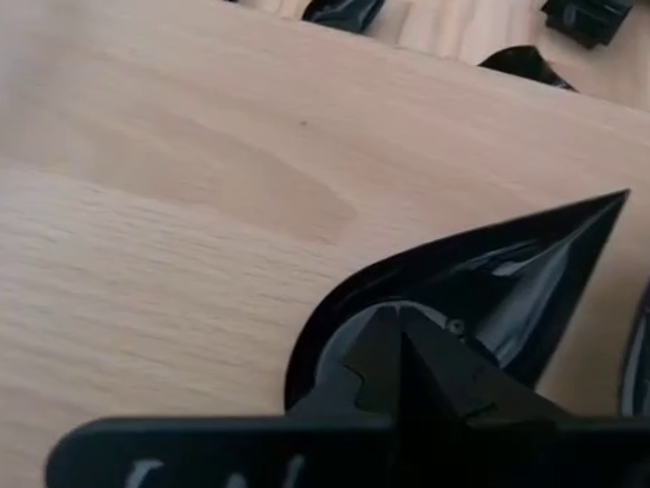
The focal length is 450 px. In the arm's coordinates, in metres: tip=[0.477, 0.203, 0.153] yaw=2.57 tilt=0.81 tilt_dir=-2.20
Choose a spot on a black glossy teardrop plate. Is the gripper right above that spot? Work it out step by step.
Black glossy teardrop plate: pixel (508, 277)
Where the gripper would land: (396, 341)
Offset right in the image ≈ 0.029 m
Offset up in the image ≈ 0.015 m
Image right, in the arm's axes = (cos(yaw), sin(yaw)) = (cos(2.57), sin(2.57)) = (-0.841, 0.541)
Image up, in the arm's axes = (-sin(yaw), cos(yaw)) = (-0.541, -0.841)
Move = offset right * image right + offset up * image up = 0.029 * (-0.841, 0.541) + 0.015 * (-0.541, -0.841) = (-0.033, 0.003) m
New position = tip + move = (0.477, 0.203) + (-0.033, 0.003) = (0.444, 0.206) m
Length of the move = sqrt((-0.033)^2 + 0.003^2) = 0.033 m
Lined up (within 0.02 m)? 0.033 >= 0.02, so no
